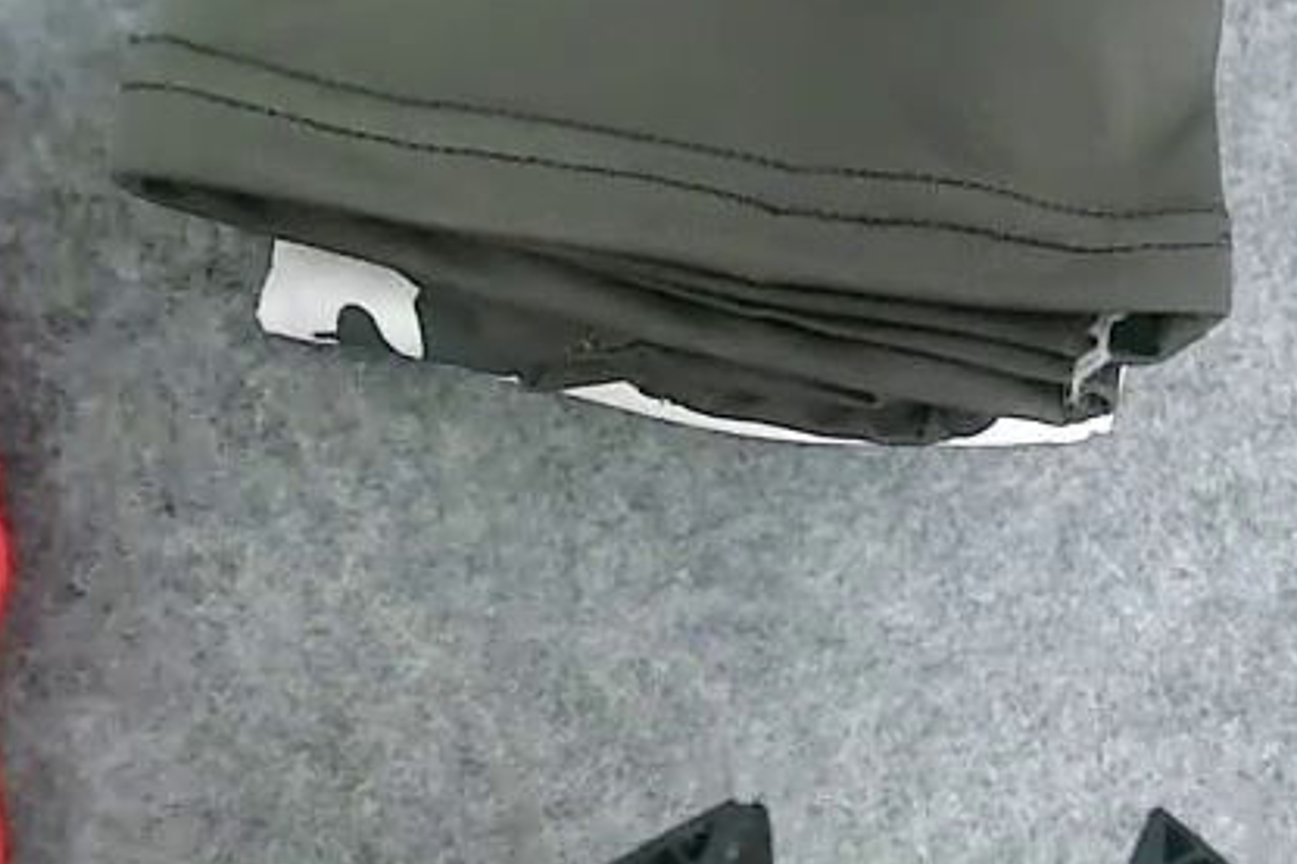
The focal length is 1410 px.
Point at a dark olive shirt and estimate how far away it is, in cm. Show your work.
Pixel: (718, 57)
Edges: (113, 157), (1220, 157)
Size in pixels = 1220 - 113 = 1107 px
Real size ~ 15.4 cm
Distance = focal length * real size / size in pixels = 1410 * 15.4 / 1107 = 19.6 cm
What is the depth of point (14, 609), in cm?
22.3
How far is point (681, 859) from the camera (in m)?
0.122
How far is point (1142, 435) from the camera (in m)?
0.263
